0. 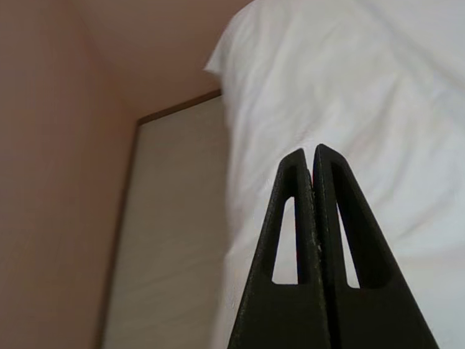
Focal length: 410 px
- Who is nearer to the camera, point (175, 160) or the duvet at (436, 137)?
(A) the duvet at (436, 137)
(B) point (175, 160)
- A
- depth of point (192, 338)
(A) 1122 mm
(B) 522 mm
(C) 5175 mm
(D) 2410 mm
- A
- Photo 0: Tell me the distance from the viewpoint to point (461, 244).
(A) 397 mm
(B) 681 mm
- A
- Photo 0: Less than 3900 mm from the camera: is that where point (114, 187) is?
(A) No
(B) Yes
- B
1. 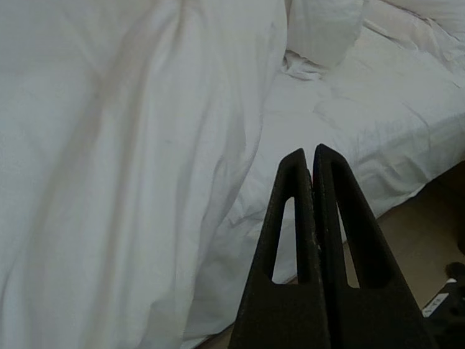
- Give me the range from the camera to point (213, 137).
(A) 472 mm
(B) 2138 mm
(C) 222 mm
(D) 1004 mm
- A
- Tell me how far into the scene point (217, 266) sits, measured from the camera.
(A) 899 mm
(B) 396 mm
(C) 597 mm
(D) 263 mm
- C
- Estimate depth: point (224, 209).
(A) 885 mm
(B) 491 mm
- B
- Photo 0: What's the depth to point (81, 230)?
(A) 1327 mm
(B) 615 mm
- A
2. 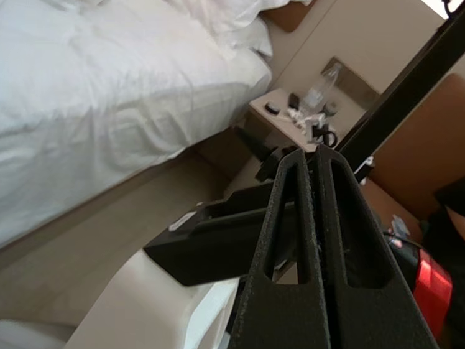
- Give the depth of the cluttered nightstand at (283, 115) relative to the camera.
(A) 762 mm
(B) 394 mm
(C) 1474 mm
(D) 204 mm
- C
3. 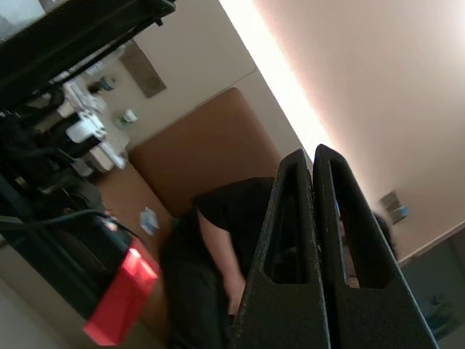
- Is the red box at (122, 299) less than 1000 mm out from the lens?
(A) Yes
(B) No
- A
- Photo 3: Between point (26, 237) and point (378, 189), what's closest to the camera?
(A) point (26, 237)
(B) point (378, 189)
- A
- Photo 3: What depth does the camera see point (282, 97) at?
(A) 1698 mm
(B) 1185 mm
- A
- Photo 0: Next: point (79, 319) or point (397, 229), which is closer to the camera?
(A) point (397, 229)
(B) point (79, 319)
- A
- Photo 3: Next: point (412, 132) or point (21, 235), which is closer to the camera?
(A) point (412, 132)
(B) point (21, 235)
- B
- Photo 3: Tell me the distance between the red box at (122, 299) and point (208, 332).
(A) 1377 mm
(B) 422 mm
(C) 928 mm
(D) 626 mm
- D
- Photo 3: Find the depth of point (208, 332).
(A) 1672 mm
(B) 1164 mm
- B
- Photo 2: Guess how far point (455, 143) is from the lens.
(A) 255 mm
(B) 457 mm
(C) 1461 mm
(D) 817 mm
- C
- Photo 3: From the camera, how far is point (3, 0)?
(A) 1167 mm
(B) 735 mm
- A
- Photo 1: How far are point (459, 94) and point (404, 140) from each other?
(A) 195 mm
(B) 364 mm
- B
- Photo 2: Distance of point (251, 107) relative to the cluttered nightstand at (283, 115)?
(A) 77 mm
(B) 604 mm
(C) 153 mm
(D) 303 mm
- C
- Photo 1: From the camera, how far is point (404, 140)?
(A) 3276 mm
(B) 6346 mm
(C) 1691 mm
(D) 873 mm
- D
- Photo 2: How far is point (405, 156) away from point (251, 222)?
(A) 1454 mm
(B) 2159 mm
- A
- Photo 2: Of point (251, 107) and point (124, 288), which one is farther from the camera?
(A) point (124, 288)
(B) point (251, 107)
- B
